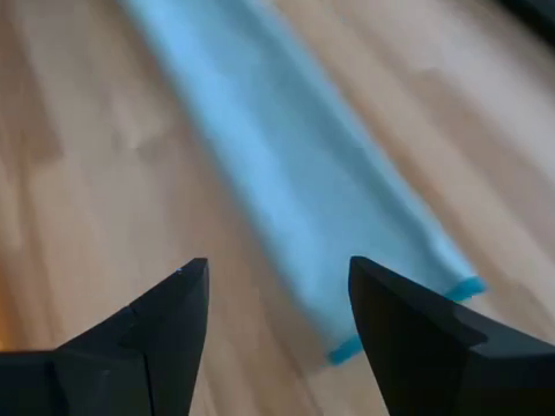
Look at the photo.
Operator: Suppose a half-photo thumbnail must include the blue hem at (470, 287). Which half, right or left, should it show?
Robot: right
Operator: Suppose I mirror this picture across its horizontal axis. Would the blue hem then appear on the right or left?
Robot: right
